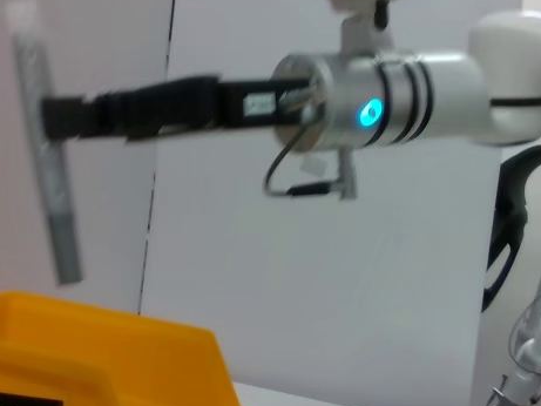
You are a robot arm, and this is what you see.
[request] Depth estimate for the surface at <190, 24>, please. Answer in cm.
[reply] ~85.7 cm
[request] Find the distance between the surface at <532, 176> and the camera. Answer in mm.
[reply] ~2375 mm
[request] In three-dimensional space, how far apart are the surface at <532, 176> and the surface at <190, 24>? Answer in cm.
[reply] ~179.4 cm
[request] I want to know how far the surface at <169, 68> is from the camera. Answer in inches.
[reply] ~34.0 in
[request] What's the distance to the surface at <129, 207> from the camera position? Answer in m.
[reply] ~0.832 m
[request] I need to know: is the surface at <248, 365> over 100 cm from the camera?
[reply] No
